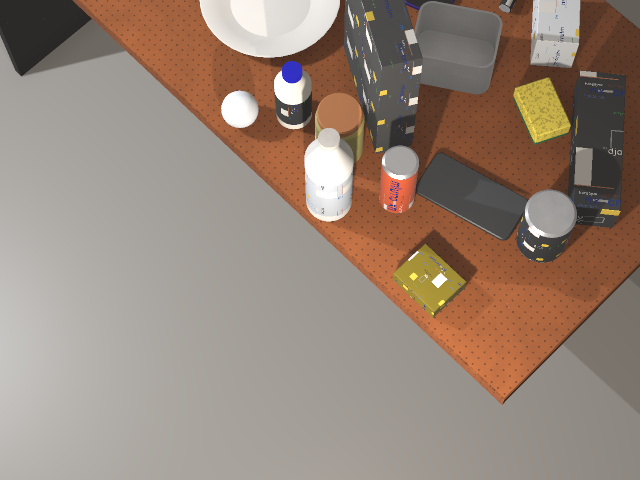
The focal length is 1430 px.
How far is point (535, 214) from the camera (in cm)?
203.0
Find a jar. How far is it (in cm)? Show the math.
Pixel: (343, 120)
Edges: (315, 126), (363, 129)
Apparent size = √((363 − 315)² + (129 − 126)²) = 48 px
Real size ≈ 7.0 cm
Distance = focal length × real size / apparent size = 1430 × 7.0 / 48 = 208.5 cm
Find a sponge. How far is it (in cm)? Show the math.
Pixel: (541, 110)
Edges: (529, 83), (554, 138)
Apparent size = √((554 − 529)² + (138 − 83)²) = 60 px
Real size ≈ 9.3 cm
Distance = focal length × real size / apparent size = 1430 × 9.3 / 60 = 221.7 cm
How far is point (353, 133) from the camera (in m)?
2.083
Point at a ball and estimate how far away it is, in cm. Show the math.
Pixel: (239, 109)
Edges: (226, 96), (252, 122)
Apparent size = √((252 − 226)² + (122 − 96)²) = 37 px
Real size ≈ 5.6 cm
Distance = focal length × real size / apparent size = 1430 × 5.6 / 37 = 216.4 cm
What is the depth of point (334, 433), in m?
2.764
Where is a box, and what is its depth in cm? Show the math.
Pixel: (597, 147)
Edges: (593, 225), (599, 72)
Apparent size = √((599 − 593)² + (225 − 72)²) = 153 px
Real size ≈ 23.5 cm
Distance = focal length × real size / apparent size = 1430 × 23.5 / 153 = 219.6 cm
